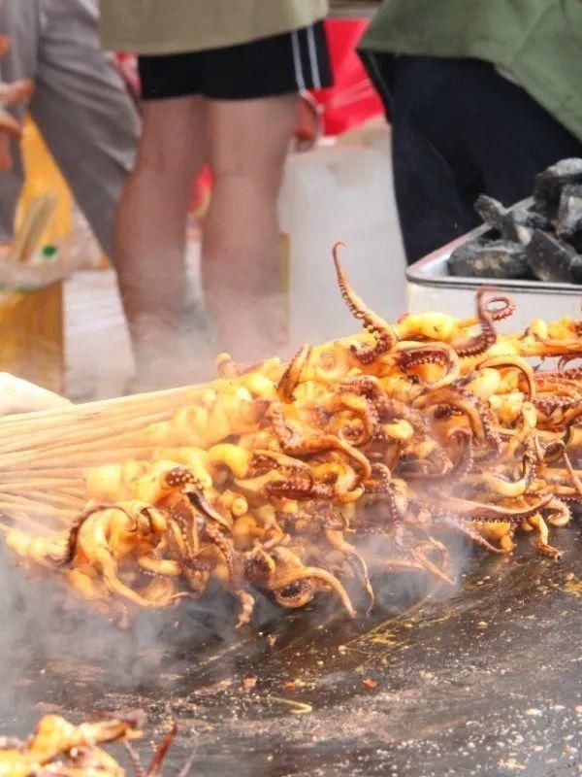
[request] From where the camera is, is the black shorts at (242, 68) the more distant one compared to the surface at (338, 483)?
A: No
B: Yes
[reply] B
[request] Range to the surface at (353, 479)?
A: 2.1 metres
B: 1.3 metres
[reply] A
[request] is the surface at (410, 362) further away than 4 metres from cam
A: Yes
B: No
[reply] B
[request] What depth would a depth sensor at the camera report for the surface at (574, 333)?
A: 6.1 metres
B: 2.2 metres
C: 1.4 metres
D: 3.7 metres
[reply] B
